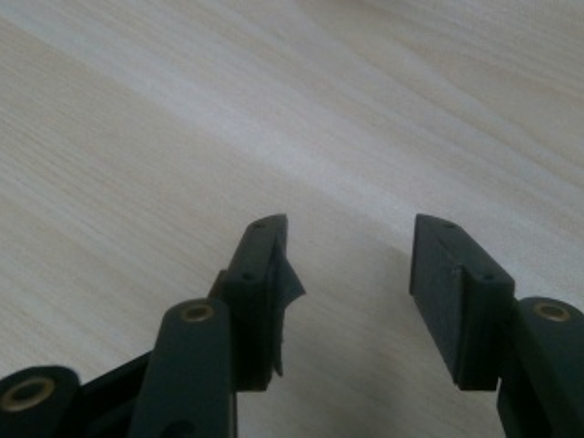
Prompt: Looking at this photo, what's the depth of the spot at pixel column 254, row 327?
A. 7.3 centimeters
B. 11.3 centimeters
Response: A.

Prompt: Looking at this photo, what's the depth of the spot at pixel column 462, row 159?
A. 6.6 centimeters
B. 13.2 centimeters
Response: B.

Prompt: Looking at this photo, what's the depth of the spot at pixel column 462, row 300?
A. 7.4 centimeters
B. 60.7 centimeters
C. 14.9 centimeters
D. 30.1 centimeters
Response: A.

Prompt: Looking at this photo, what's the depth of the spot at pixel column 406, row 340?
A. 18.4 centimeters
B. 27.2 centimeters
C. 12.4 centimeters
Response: C.

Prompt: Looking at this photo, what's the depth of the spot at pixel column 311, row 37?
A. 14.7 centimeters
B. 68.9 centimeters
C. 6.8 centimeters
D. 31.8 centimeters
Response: A.

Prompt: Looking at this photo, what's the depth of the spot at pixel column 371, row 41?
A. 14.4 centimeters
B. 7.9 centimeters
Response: A.

